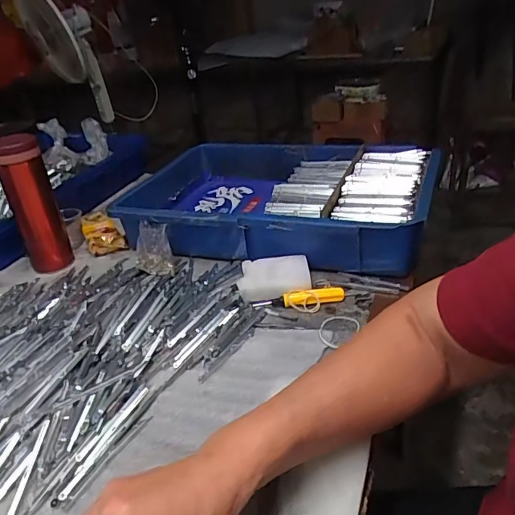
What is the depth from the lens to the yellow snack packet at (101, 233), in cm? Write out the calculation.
Opposite edges: (97, 210), (109, 253)
Physical span across the view ≈ 7.0 cm
Span in the image = √((109 - 97)² + (253 - 210)²) = 45 px
Focal length ≈ 470 px
Depth = focal length · physical span / span in the image = 470 · 7.0 / 45 = 73.1 cm
